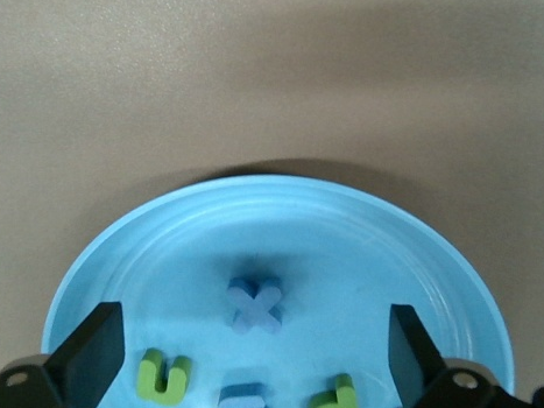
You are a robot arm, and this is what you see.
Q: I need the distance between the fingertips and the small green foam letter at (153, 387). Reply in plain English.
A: I'd put it at 82 millimetres.
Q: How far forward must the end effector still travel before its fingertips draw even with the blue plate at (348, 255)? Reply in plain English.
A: Roughly 32 millimetres.
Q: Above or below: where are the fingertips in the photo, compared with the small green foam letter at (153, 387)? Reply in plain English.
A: The fingertips appear above the small green foam letter at (153, 387) in the photo.
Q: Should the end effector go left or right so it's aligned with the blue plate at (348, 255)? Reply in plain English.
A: Confirmed: right.
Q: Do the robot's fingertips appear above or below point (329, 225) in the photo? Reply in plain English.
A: The robot's fingertips appear below point (329, 225) in the photo.
